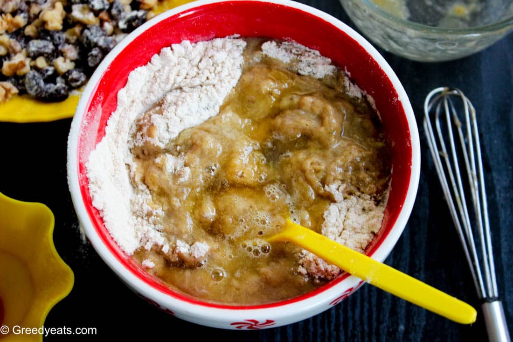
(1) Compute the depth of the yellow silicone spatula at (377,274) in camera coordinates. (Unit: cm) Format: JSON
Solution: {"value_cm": 40.1}
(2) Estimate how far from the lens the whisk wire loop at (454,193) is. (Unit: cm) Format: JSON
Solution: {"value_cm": 52.2}
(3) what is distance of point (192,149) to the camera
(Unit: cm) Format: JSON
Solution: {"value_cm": 46.2}
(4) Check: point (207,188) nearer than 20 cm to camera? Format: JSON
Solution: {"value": false}
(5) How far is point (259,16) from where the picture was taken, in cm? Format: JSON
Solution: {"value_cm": 47.9}
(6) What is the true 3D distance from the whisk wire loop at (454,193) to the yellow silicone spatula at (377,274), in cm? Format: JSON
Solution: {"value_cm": 14.4}
